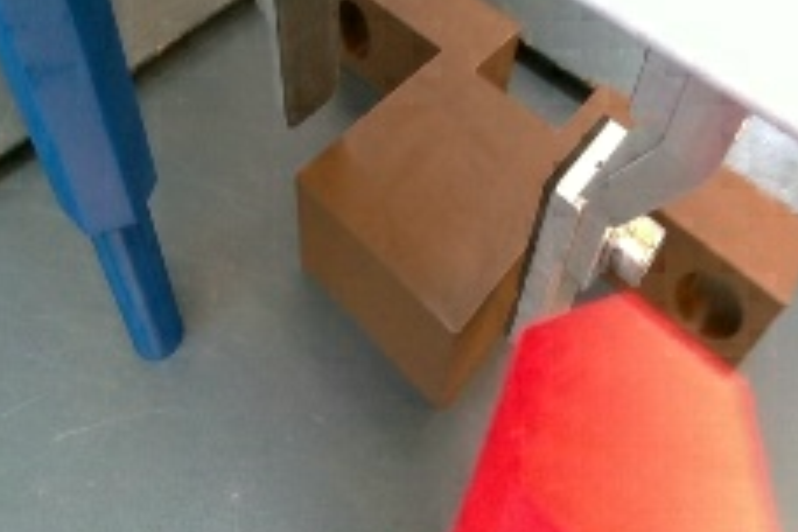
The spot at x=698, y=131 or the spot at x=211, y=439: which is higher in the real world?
the spot at x=698, y=131
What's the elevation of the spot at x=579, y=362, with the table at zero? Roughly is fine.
100 millimetres
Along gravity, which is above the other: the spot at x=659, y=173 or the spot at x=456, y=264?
the spot at x=659, y=173
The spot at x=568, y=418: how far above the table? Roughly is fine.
100 millimetres
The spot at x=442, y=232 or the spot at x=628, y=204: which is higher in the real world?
the spot at x=628, y=204
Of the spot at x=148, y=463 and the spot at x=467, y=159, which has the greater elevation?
the spot at x=467, y=159
